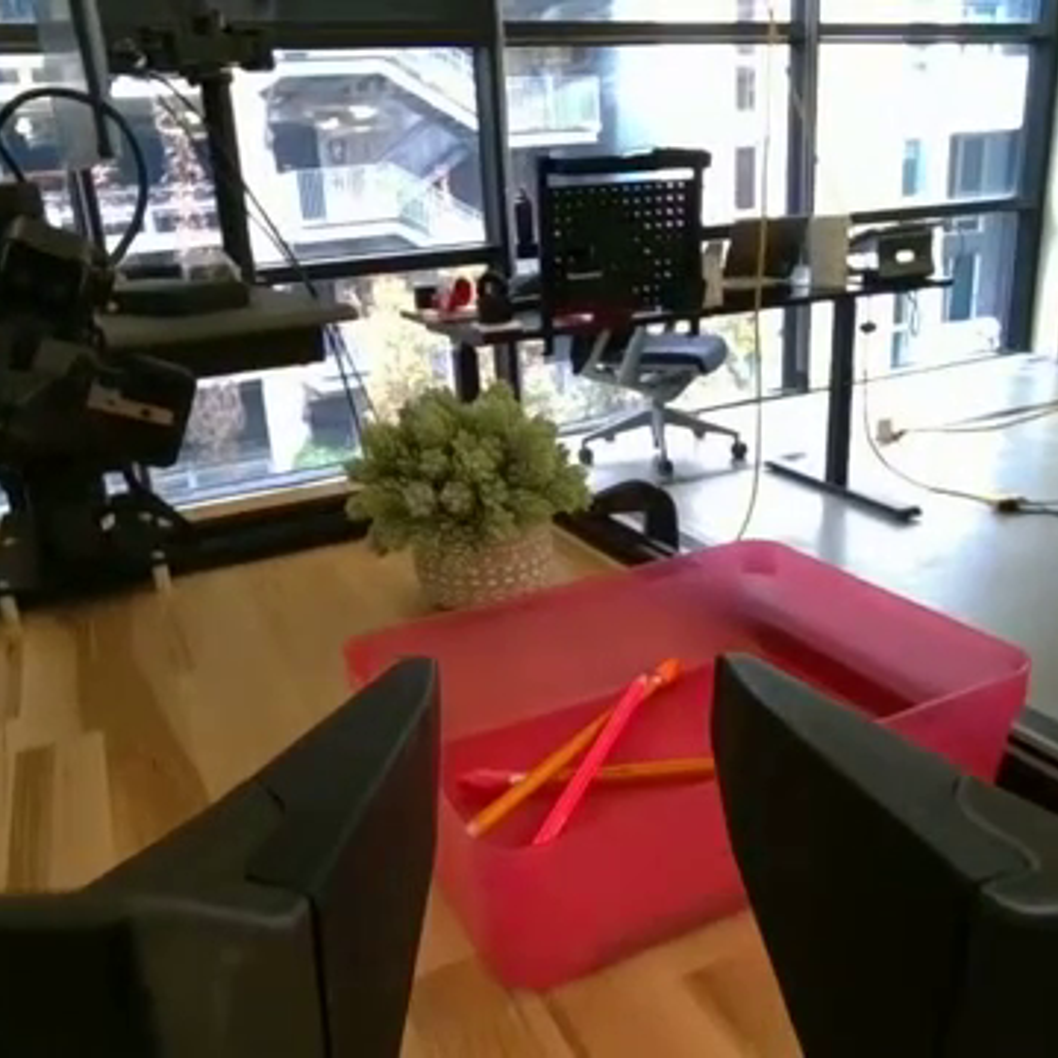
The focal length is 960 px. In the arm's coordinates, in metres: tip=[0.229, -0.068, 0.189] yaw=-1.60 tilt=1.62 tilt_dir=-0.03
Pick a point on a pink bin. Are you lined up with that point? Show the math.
Pink bin: pixel (830, 662)
Where the gripper would land if lowered vertically: below the image
Error right in the image ~ 0.156 m
Error up in the image ~ 0.364 m
Image right, in the arm's axes = (cos(yaw), sin(yaw)) = (cos(-1.60), sin(-1.60)) = (-0.029, -1.000)
Image up, in the arm's axes = (-sin(yaw), cos(yaw)) = (1.000, -0.029)
Move = error right * image right + error up * image up = 0.156 * (-0.029, -1.000) + 0.364 * (1.000, -0.029) = (0.359, -0.167) m
Goal = tip + move = (0.229, -0.068) + (0.359, -0.167) = (0.588, -0.235) m
Distance to move = sqrt(0.359**2 + (-0.167)**2) = 0.396 m
Lined up (within 0.02 m)? 0.396 >= 0.02, so no
